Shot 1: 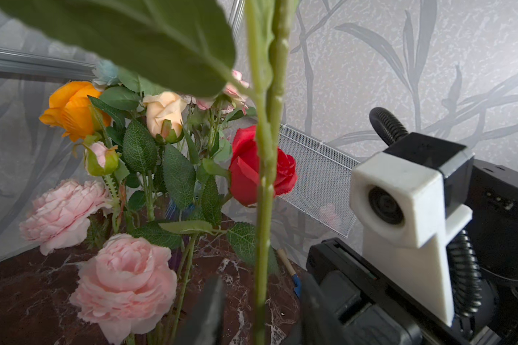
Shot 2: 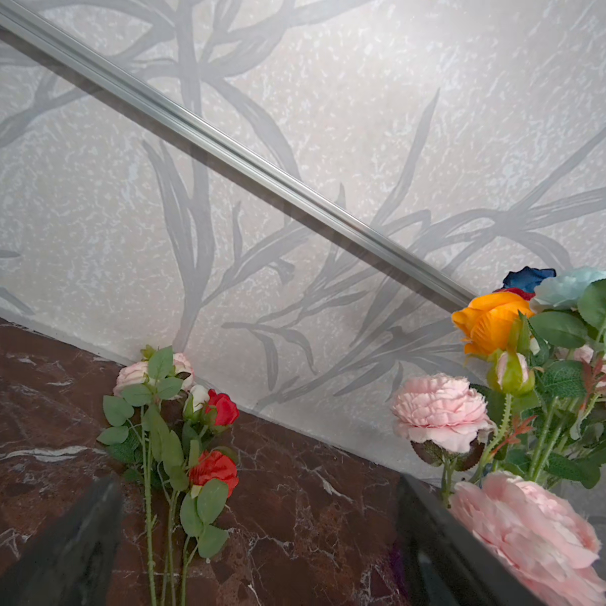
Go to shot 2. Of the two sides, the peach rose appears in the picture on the right.
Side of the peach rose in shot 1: left.
